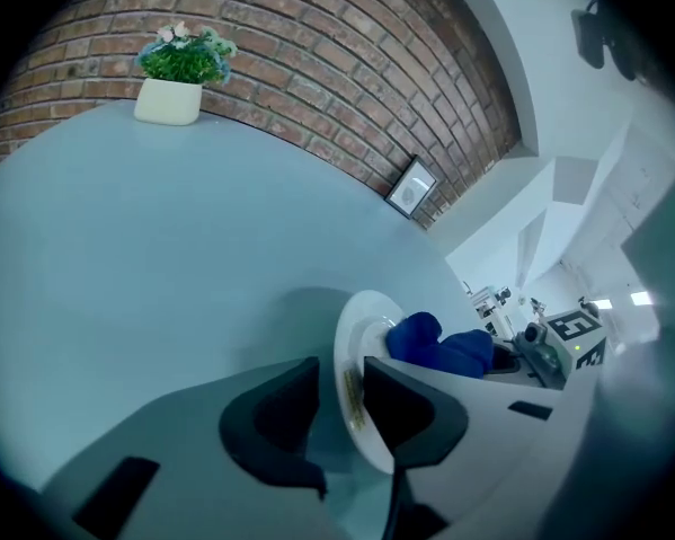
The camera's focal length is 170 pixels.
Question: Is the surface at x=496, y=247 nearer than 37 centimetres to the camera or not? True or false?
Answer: False

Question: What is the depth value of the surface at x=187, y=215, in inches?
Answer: 4.8 inches

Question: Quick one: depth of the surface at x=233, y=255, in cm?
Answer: 12.9 centimetres

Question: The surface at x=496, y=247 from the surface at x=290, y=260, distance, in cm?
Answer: 113.3 centimetres

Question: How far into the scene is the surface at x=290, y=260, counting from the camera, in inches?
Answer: 6.4 inches

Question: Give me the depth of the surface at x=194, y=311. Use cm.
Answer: 8.7 centimetres

